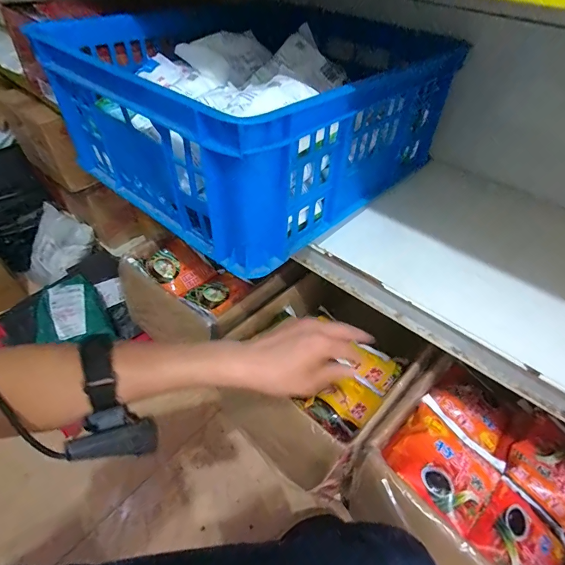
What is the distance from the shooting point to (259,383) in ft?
1.248

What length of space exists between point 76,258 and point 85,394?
0.828m

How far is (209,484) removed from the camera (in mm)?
775

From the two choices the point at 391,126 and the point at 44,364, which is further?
the point at 391,126

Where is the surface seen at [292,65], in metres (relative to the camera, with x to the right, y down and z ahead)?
(0.016, -0.327, 0.566)

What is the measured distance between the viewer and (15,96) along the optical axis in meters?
0.914

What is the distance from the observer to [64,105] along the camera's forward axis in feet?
1.712

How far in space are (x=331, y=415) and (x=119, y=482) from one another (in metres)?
0.539

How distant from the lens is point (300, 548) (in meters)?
0.311

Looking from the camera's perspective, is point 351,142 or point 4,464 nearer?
point 351,142

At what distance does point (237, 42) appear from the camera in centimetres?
57.3

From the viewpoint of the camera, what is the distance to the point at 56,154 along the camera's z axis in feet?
2.902

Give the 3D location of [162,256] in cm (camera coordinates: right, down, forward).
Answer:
(-22.4, -4.8, 70.2)

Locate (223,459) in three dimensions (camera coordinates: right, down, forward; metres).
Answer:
(-0.129, 0.393, 0.810)

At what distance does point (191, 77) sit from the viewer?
53.2 centimetres

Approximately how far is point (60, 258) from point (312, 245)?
0.878 metres

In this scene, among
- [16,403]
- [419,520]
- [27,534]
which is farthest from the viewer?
[27,534]

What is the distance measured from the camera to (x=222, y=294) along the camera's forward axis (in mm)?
666

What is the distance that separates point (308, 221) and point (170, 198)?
0.180 meters

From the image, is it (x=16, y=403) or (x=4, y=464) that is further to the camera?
(x=4, y=464)

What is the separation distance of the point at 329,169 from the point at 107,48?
15.48 inches

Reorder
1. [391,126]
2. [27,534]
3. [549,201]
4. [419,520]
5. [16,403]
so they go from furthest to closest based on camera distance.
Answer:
[27,534]
[549,201]
[391,126]
[419,520]
[16,403]

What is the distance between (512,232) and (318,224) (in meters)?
0.425
